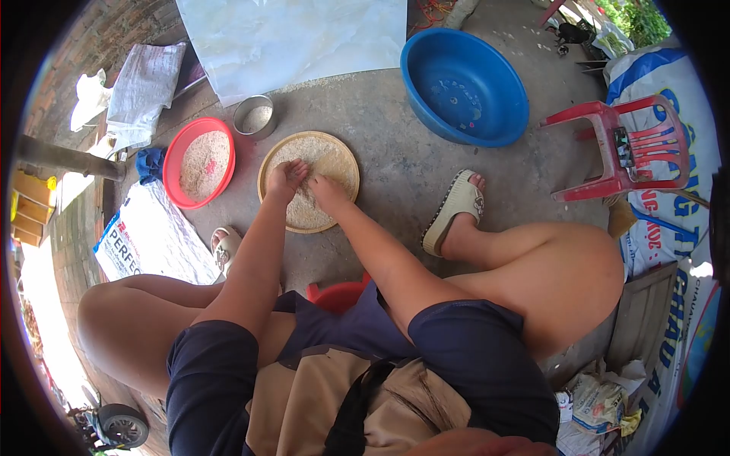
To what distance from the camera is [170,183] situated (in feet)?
1.62

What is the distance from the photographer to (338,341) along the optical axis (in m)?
0.34

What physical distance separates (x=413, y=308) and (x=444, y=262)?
1.262ft

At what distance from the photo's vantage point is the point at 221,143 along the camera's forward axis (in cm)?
54.8

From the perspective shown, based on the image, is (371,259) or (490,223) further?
(490,223)

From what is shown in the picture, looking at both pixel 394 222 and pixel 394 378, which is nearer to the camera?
pixel 394 378

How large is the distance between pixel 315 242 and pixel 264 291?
312 mm

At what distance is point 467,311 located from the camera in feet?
0.70

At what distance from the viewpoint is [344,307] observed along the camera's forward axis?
0.46m

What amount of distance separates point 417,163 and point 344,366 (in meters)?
0.55

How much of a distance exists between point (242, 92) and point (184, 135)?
22.1 cm

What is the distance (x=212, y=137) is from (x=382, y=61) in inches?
22.07

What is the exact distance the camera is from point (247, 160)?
58.2 cm

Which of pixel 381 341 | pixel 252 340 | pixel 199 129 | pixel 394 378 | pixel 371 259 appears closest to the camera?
pixel 394 378

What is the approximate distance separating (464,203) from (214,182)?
68.2 centimetres

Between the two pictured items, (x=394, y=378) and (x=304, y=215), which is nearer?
(x=394, y=378)

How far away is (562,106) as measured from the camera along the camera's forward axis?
2.256 feet

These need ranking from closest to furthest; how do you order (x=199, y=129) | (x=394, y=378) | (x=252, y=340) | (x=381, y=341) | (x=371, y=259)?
(x=394, y=378)
(x=252, y=340)
(x=381, y=341)
(x=371, y=259)
(x=199, y=129)

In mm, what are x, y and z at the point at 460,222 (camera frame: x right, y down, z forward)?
(219, -10, 540)

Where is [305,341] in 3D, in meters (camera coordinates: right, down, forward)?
(-0.099, 0.175, 0.316)

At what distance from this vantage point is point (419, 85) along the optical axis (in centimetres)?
60.4

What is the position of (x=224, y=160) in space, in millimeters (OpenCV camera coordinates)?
(-421, -190, 561)

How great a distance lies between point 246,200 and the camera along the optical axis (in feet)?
1.92
